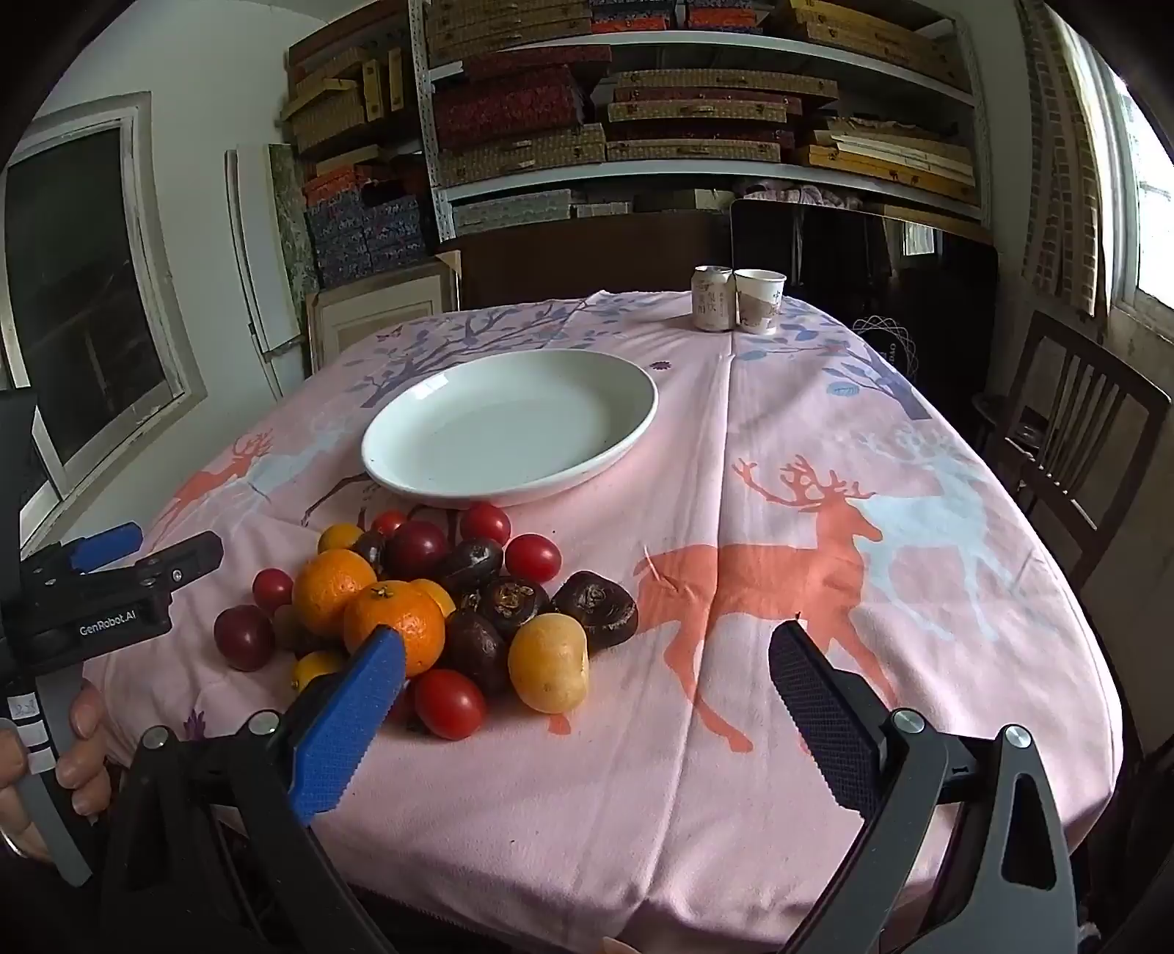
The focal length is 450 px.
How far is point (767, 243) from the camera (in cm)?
107.1
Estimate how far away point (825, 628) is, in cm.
20.3
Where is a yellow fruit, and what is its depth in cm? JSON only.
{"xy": [548, 650], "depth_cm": 17.4}
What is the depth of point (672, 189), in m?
1.199
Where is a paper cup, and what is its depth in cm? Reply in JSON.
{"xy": [760, 289], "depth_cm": 52.9}
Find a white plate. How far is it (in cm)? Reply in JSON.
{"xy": [503, 428], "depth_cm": 40.1}
